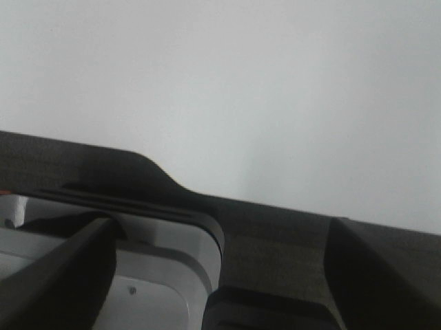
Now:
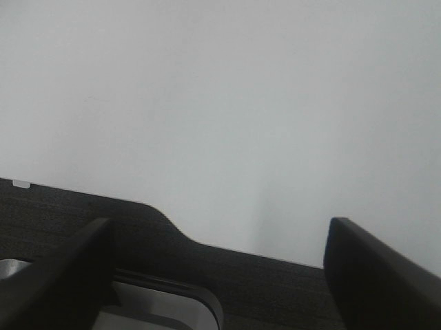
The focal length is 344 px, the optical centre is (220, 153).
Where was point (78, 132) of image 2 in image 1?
[48, 73]
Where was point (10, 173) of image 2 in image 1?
out of view
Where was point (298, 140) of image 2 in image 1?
[302, 76]
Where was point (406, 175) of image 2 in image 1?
[422, 114]
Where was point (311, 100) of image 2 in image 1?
[318, 27]
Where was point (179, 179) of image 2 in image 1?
[168, 124]
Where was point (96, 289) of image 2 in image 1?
on the gripper
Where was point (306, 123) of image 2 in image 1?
[311, 55]
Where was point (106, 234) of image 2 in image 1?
on the gripper
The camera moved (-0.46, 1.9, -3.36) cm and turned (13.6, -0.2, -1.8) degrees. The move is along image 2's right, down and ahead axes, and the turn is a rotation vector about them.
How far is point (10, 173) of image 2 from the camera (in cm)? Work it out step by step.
Match in image 1: out of view, so can't triangulate
Depth ≈ 32.9 cm
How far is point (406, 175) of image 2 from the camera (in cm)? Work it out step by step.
Match in image 1: (422, 114)
Lens distortion: small
With the camera's turn undone = (422, 114) rotated by (-13.6, 0.2, 1.8) degrees = (424, 202)
Disparity in y = 202 - 175 = 27 px
Pixels from centre = 202 - 153 = 49 px
Depth = (focal length · move down - pixels from centre · move ahead) / disparity = (344 · 1.9 - 49 · (-3.36)) / 27 = (653.6 - (-164.64)) / 27 = 818.24 / 27 = 30.3 cm
